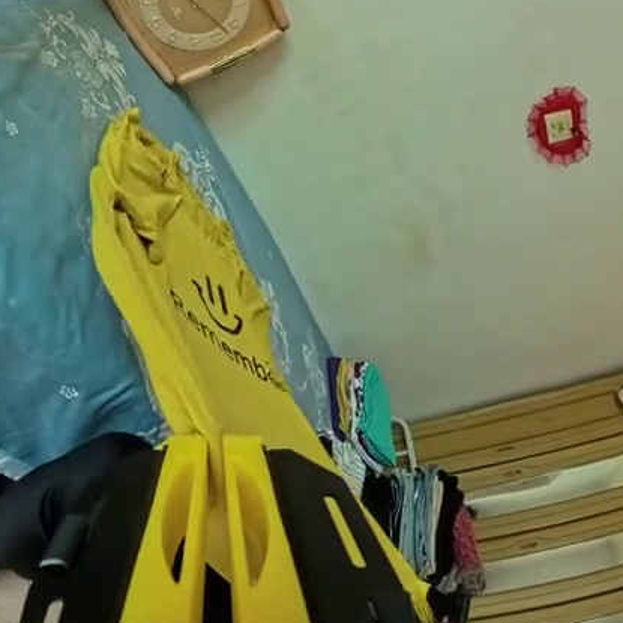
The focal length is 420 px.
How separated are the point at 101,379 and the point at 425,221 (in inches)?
61.56

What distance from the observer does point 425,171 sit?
1671 mm

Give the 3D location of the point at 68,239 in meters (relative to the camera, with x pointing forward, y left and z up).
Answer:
(0.546, 0.333, 0.122)

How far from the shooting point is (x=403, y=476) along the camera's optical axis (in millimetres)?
1659

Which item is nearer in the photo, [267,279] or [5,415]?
[5,415]

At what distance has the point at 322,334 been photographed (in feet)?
7.05

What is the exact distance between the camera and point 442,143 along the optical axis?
158.9 cm

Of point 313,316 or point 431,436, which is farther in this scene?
point 431,436

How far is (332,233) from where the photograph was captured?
1830 millimetres

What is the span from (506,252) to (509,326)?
0.49m

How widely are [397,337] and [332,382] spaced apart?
50.6 cm

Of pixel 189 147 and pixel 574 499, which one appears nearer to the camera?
pixel 189 147

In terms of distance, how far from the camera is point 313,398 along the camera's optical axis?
5.273ft

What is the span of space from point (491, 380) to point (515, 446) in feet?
1.39

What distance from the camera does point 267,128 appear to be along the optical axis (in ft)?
4.96

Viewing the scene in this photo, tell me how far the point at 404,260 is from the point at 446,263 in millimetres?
201

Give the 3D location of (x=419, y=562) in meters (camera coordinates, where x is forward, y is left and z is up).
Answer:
(1.375, -0.447, -0.884)

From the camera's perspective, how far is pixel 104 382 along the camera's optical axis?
55.0cm

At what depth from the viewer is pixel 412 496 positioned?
5.188 ft

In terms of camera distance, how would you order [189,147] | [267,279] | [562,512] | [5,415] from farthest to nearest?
1. [562,512]
2. [267,279]
3. [189,147]
4. [5,415]

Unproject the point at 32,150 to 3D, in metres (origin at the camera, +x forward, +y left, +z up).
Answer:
(0.539, 0.388, 0.271)

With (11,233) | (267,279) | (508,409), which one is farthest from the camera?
(508,409)

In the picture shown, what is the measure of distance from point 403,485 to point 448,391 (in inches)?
43.15
